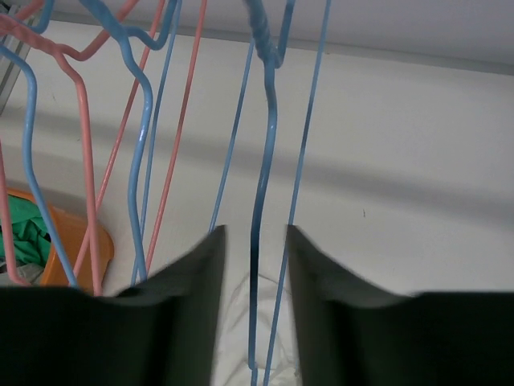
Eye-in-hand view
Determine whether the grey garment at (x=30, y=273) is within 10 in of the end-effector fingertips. no
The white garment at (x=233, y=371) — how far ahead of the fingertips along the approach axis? 1.6 cm
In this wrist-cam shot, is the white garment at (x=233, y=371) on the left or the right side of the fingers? left
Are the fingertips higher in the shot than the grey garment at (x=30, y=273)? yes
